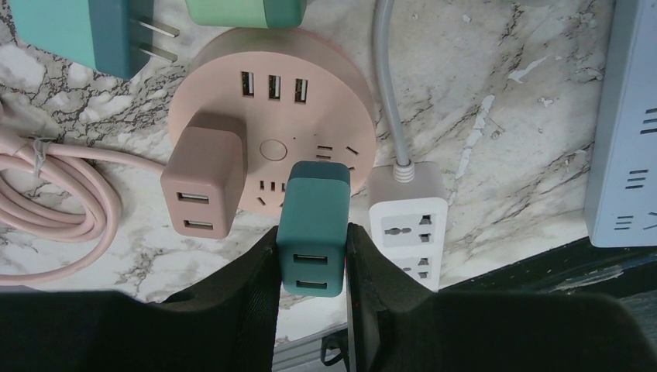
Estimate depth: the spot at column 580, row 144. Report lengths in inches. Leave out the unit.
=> 8.0
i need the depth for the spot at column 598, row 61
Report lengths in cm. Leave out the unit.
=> 16.7
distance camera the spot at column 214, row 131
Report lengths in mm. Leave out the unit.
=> 150
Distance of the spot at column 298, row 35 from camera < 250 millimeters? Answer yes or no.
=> Yes.
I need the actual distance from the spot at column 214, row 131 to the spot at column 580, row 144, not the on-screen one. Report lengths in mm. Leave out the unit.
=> 212
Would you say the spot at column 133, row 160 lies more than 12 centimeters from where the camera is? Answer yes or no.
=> Yes.
